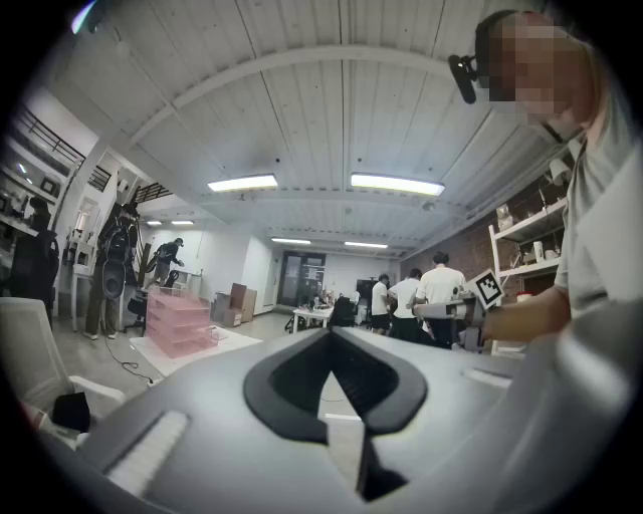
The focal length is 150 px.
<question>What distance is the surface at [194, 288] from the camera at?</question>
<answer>approximately 3.39 metres</answer>
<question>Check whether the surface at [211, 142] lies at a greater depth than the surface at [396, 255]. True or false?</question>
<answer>false</answer>
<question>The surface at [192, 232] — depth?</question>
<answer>approximately 4.23 metres</answer>
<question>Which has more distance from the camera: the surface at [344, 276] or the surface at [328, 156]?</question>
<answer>the surface at [344, 276]</answer>
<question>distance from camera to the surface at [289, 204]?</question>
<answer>approximately 3.24 metres</answer>
